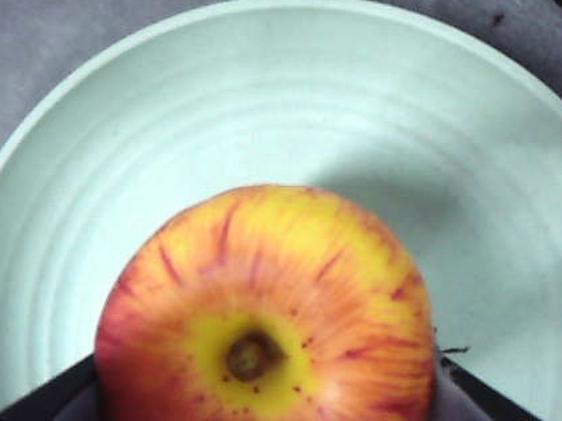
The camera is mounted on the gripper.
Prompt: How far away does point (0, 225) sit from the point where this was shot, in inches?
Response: 7 in

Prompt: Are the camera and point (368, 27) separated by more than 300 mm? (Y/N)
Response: N

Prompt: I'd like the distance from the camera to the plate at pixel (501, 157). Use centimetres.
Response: 17 cm

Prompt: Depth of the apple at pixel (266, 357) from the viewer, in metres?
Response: 0.11 m

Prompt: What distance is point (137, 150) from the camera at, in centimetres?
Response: 19 cm

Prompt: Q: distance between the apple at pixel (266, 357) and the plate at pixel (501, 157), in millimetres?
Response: 95 mm

